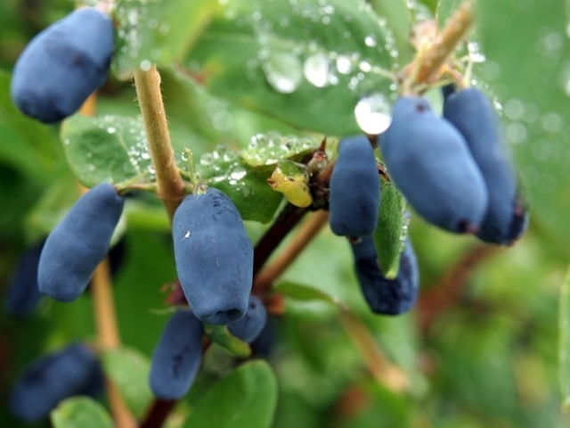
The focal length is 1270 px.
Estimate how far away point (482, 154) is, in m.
0.154
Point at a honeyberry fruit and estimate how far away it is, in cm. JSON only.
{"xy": [490, 163], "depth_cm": 15.3}
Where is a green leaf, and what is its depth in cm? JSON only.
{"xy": [389, 229], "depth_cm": 17.4}
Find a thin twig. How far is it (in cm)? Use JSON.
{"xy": [158, 139], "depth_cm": 16.9}
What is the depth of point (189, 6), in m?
0.149
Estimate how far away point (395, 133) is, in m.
0.151
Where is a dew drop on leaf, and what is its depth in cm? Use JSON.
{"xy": [283, 72], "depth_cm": 17.1}
